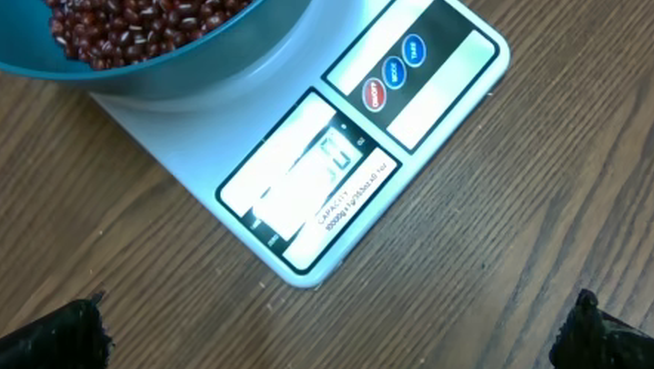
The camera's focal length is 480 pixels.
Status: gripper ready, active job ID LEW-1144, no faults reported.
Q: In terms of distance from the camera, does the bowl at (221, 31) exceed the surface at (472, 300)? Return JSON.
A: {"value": false}
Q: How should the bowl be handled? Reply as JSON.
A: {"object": "bowl", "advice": "Grip it firmly by the rim and keep it level so the contents don't spill."}
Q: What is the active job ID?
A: LEW-1144
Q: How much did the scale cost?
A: Can't tell from the photo.
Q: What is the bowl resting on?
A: The bowl is resting on a digital kitchen scale.
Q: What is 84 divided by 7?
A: 12
